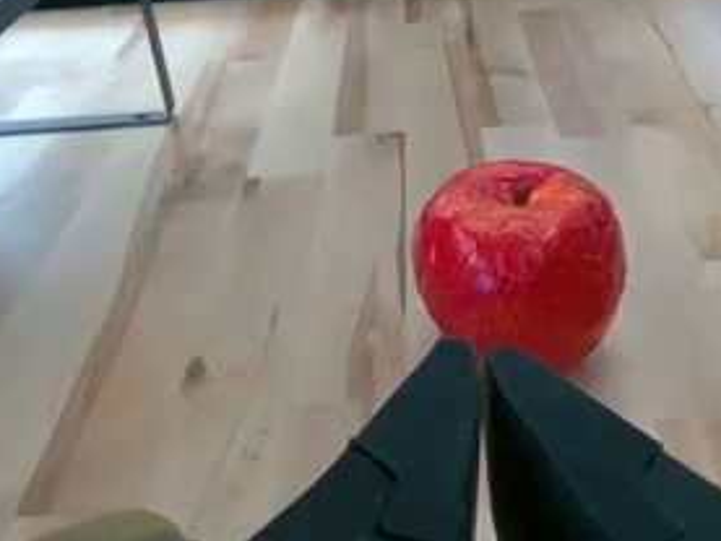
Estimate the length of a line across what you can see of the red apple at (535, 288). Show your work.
Actual size ~ 8.2 cm
Opposite edges: (474, 168), (576, 367)
Size in pixels = sqrt((576 - 474)**2 + (367 - 168)**2) = 224 px
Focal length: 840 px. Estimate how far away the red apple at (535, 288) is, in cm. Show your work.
Distance from the camera = focal length * actual size / size in pixels = 840 * 8.2 / 224 = 30.7 cm
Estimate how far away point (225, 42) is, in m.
0.649
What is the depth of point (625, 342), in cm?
35.8
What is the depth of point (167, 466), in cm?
31.8
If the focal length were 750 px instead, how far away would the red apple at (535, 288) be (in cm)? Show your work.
Distance from the camera = focal length * actual size / size in pixels = 750 * 8.2 / 224 = 27.5 cm
